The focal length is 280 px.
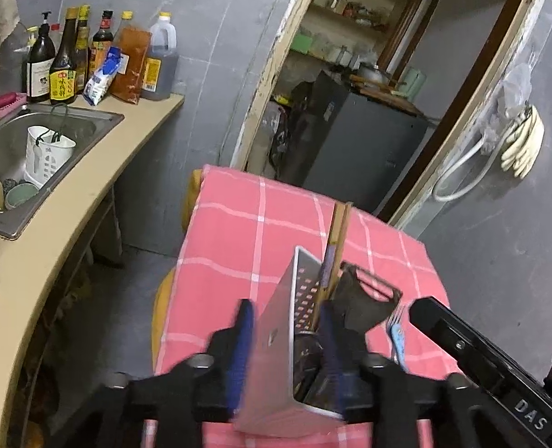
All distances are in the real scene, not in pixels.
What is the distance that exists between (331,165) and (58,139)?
1.178m

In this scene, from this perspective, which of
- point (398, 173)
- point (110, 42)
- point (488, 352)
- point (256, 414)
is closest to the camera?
point (488, 352)

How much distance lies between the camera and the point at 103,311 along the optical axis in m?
0.927

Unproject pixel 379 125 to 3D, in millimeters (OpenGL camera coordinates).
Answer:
(488, 473, -1215)

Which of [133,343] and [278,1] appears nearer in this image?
[278,1]

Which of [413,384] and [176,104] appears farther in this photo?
[176,104]

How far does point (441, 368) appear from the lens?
35.0 cm

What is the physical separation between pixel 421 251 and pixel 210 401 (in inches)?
25.51

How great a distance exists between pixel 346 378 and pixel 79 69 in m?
0.864

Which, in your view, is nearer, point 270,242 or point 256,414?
point 256,414

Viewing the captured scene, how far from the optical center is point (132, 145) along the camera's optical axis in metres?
0.502

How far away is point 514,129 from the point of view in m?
0.622

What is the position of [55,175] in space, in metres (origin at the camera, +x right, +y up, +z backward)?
(-0.377, 0.087, -0.365)

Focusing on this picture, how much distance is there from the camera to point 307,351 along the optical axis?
185mm

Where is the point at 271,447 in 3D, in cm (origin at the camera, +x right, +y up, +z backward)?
(-0.7, -22.6, -21.8)

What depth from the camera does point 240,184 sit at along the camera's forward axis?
485mm

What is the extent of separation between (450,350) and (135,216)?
3.799 feet

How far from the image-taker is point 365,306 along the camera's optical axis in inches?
7.80

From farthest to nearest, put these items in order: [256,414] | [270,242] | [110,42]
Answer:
[110,42], [270,242], [256,414]

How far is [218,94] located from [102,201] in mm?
524

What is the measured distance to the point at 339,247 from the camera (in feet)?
0.684

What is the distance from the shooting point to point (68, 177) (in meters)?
0.377

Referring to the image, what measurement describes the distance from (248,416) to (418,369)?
0.298 meters
